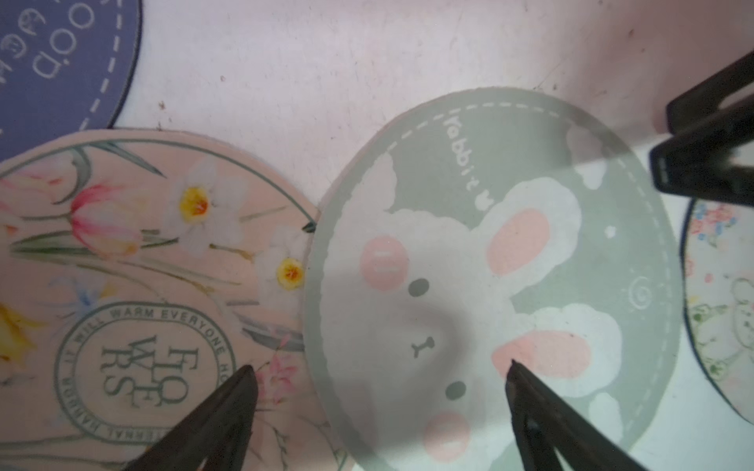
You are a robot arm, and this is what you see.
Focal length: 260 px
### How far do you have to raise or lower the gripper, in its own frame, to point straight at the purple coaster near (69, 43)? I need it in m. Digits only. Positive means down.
-0.103

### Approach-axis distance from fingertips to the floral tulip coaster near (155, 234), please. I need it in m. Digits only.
0.030

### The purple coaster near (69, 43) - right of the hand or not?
no

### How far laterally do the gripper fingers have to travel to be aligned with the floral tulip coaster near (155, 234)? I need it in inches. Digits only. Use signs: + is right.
-3.4

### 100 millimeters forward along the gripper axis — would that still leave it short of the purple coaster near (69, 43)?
no

